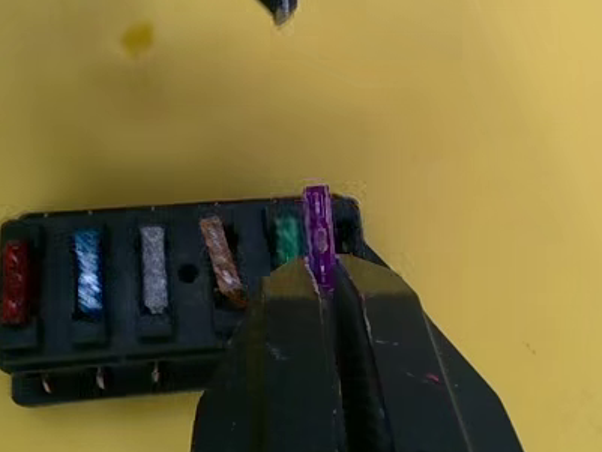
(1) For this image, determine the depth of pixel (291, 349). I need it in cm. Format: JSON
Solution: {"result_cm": 6.8}
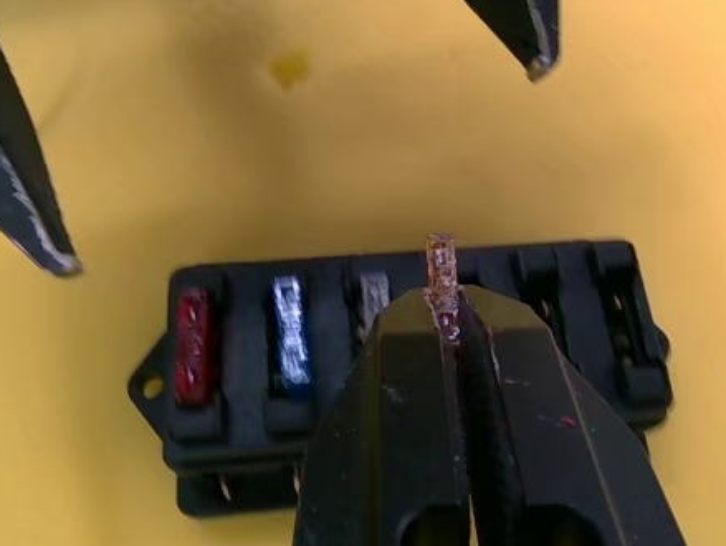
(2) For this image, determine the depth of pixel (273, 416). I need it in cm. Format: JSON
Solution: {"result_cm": 11.4}
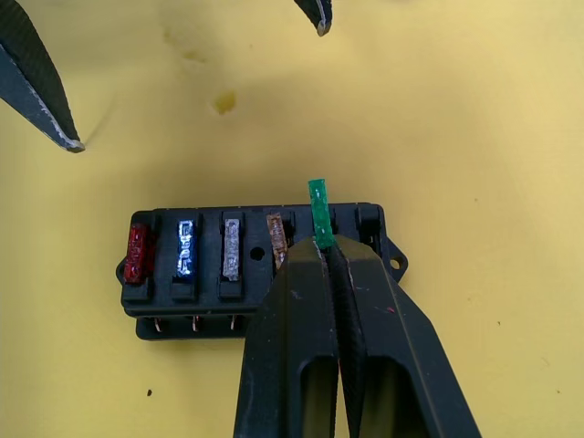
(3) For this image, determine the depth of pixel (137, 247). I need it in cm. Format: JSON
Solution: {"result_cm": 12.0}
